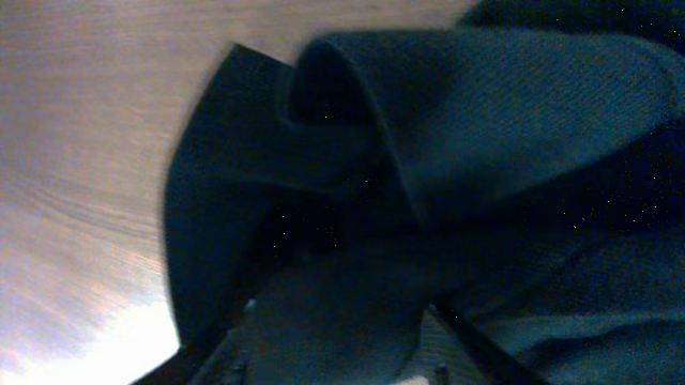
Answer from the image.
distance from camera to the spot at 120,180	0.30 m
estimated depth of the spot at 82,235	0.33 m
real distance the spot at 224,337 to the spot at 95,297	0.34 m
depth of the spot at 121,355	0.31 m
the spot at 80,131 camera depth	0.33 m
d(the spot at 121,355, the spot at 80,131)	0.21 m
